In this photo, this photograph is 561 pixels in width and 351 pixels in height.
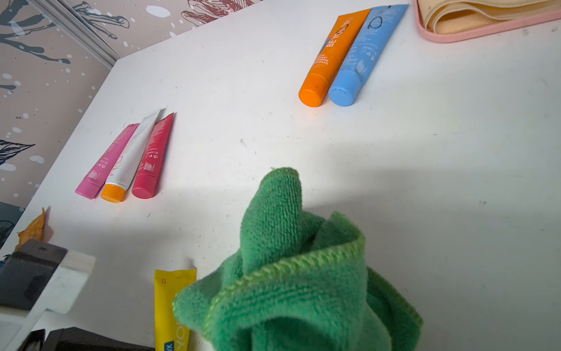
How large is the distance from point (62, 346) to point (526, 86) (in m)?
0.360

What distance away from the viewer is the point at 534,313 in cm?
14.2

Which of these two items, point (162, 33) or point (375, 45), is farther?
point (162, 33)

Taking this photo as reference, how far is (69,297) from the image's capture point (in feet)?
0.532

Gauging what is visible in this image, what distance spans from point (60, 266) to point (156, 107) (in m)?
0.293

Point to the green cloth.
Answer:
[295,297]

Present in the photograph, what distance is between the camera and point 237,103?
0.292 m

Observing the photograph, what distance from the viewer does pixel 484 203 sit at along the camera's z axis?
0.163 metres

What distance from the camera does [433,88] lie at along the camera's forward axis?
0.200 meters

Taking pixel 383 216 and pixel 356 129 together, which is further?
pixel 356 129

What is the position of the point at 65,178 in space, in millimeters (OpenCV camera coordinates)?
(-439, 5, 445)

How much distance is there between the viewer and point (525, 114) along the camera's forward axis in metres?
0.169

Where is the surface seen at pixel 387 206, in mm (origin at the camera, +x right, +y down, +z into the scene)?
(83, 22, 185)

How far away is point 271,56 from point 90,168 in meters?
0.405

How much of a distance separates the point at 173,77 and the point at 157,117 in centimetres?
8.3

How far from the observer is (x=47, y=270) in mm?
157

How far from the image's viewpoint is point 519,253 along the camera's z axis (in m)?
0.150

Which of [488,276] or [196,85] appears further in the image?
[196,85]
